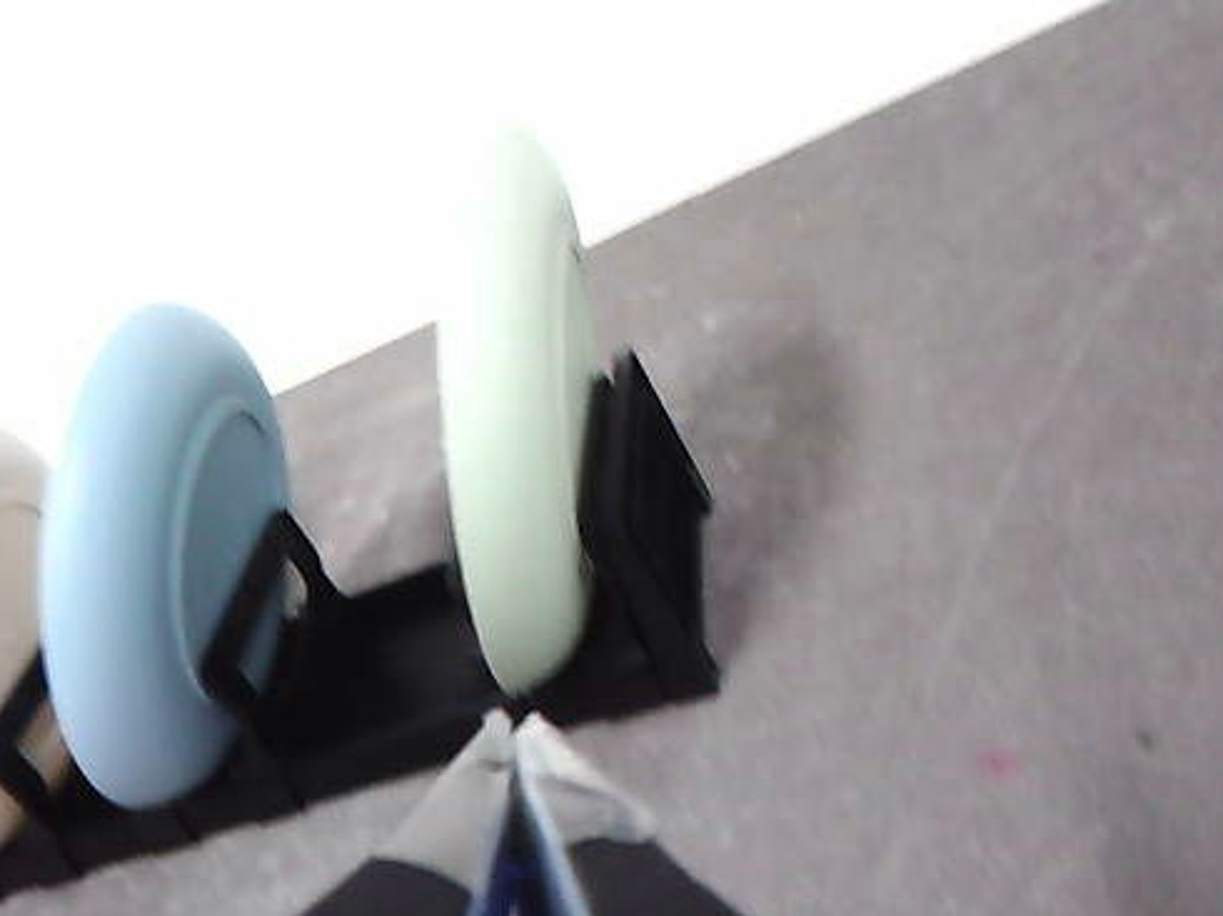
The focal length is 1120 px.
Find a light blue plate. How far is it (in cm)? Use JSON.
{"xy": [165, 487], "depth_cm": 38.8}
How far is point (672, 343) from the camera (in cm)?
60.8
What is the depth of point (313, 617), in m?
0.517
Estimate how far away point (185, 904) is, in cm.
45.0
